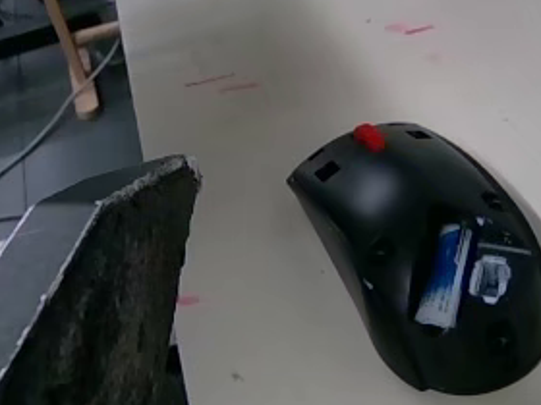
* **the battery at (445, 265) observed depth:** 22.3 centimeters.
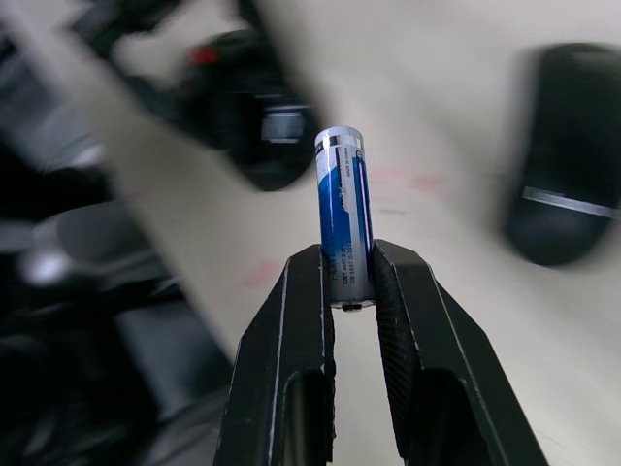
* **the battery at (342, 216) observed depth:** 9.7 centimeters.
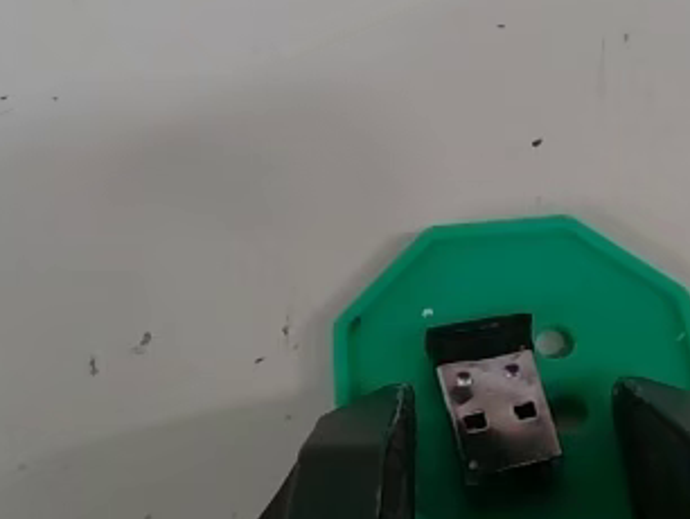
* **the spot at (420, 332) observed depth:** 11.7 centimeters.
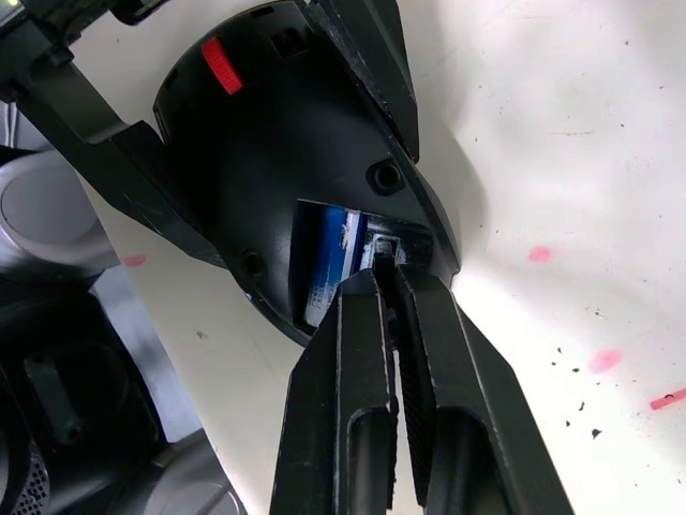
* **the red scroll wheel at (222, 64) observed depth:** 11.3 centimeters.
